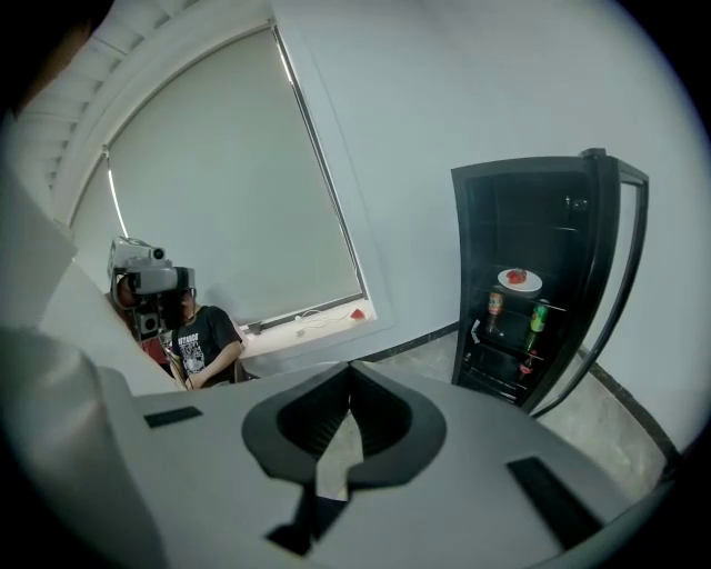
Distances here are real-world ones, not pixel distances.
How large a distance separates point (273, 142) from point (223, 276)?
2.915ft

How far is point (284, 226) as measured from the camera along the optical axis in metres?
0.91

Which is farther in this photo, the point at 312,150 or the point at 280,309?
the point at 280,309

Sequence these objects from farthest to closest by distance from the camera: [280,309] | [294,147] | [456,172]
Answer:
[280,309] → [294,147] → [456,172]

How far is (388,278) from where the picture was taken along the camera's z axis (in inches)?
34.97

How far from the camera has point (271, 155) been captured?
73.9 centimetres

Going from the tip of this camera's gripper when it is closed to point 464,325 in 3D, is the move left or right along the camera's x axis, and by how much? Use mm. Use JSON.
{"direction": "right", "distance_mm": 431}

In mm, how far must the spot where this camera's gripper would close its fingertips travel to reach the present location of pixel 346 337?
939

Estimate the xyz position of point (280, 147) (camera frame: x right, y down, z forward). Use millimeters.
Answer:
(-411, -743, 729)

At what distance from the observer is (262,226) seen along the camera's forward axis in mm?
886

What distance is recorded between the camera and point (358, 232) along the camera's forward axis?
77.6cm

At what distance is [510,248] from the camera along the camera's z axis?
44.1 cm

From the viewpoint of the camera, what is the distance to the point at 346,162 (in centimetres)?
64.8

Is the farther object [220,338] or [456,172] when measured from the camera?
[220,338]

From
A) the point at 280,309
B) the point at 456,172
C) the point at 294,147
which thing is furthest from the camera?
the point at 280,309

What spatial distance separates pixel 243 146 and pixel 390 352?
1602 millimetres

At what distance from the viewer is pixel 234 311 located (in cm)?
107.4

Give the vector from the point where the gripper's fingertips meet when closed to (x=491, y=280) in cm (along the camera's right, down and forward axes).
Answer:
(52.9, -5.9, 43.2)

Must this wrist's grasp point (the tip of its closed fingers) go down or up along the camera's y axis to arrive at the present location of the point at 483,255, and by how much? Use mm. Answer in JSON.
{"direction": "up", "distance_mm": 143}

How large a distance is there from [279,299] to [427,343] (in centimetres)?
109.3

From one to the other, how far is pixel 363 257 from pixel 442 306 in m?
0.64

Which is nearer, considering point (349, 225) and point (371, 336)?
point (349, 225)

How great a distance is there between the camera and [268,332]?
1.14 meters

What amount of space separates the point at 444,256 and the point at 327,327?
2.731 ft

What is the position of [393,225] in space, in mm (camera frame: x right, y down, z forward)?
(189, -280, 787)

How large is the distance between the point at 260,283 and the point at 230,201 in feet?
1.79

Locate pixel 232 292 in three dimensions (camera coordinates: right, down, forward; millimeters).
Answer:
(-856, 75, 1017)
